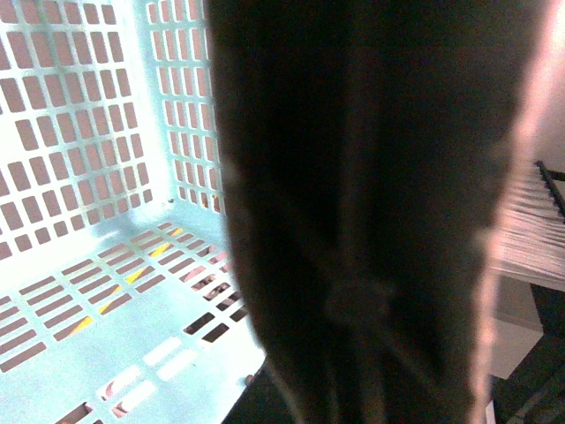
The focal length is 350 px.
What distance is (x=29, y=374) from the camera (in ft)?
0.690

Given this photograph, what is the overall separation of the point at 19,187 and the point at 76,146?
4.8cm

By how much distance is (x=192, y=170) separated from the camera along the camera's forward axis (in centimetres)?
31.0

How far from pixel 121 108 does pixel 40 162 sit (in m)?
0.072

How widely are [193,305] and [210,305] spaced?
0.012m

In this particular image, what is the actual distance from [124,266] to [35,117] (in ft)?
0.405

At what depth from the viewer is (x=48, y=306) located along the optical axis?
0.250 m

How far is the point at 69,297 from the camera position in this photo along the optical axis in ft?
0.843

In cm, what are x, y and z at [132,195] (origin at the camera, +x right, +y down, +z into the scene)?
(-13.3, -1.9, 31.3)

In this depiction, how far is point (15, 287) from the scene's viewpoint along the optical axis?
261 millimetres

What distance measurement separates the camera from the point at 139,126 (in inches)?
11.67

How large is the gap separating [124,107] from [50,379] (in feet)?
0.656

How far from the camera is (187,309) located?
250mm

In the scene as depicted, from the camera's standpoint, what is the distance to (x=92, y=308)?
24.9cm

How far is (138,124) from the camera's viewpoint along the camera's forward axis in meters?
0.296

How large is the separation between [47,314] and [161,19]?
228mm

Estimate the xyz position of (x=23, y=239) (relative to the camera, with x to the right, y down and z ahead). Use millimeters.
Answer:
(-190, 17, 257)

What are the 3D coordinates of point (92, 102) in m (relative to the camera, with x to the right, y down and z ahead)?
(-0.142, -0.086, 0.262)
